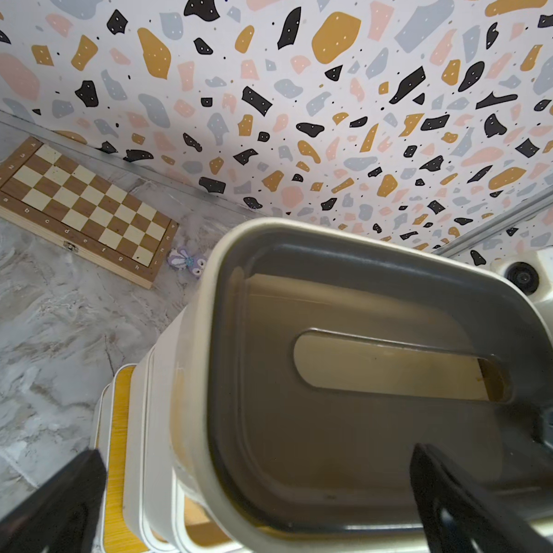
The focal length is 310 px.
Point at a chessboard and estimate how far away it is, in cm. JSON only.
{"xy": [45, 192], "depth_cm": 43.5}
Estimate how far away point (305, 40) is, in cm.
43.2
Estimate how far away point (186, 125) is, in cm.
53.3
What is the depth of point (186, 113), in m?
0.515
